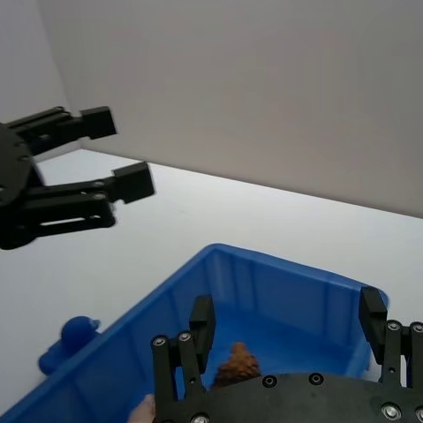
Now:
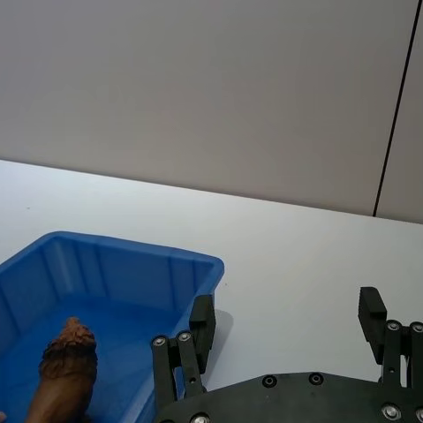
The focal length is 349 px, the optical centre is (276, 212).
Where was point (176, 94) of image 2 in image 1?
[321, 102]
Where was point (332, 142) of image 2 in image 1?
out of view
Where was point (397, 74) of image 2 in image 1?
out of view
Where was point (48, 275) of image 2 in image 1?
[206, 284]
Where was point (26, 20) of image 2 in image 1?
[189, 40]
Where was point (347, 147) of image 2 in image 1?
out of view
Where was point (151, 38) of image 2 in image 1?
[301, 45]
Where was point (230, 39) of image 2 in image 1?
[386, 40]
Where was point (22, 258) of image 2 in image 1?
[189, 269]
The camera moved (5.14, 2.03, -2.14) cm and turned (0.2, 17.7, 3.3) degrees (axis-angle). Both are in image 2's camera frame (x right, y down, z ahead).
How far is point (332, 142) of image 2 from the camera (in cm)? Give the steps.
In image 1: out of view, so can't triangulate
Depth: about 52.1 cm
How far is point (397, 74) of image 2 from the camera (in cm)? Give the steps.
In image 1: out of view, so can't triangulate
Depth: about 46.1 cm
